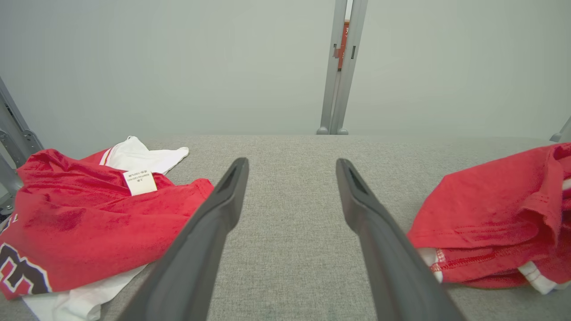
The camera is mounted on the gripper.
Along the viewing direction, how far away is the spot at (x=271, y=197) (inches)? 10.6
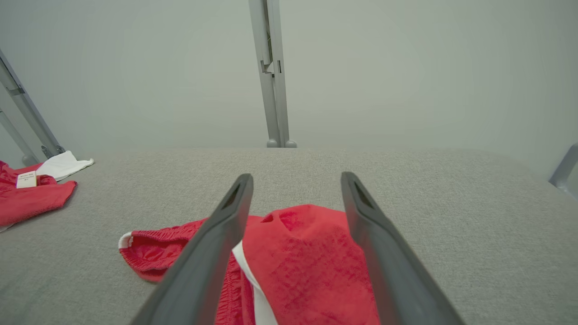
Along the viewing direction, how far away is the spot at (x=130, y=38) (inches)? 26.9
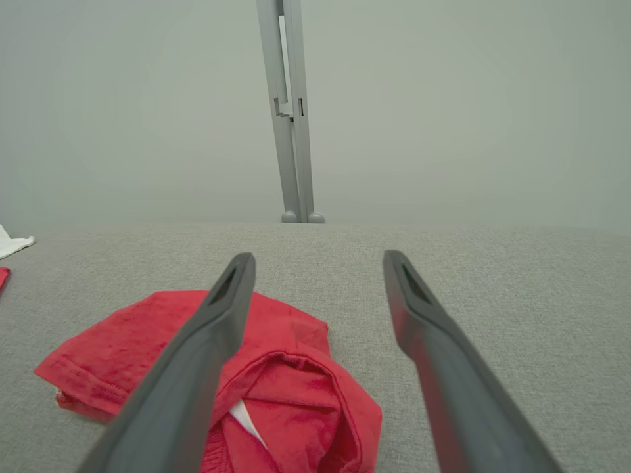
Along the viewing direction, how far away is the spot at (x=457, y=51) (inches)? 22.4
